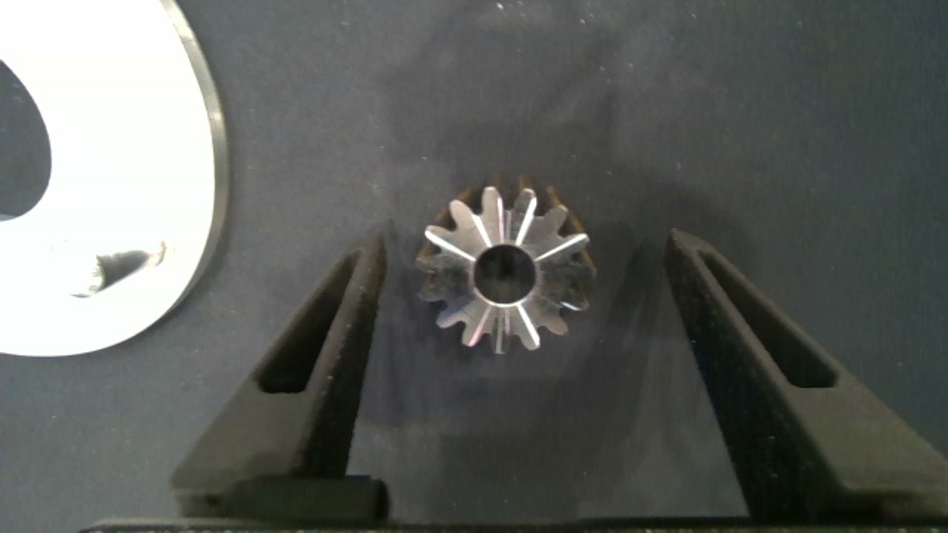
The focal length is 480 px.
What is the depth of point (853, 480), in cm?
6.1
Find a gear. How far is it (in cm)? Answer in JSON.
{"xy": [508, 276], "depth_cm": 12.6}
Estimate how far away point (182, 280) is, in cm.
13.9
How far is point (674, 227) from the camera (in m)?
0.133
